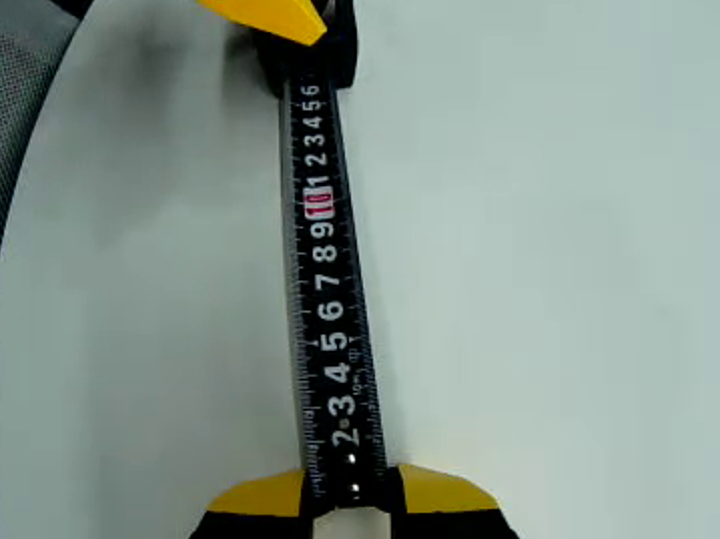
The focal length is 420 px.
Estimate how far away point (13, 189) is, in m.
0.203
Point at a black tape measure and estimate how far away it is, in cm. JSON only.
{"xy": [343, 451], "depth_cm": 11.3}
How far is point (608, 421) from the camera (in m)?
0.125
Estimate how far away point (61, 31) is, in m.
0.238
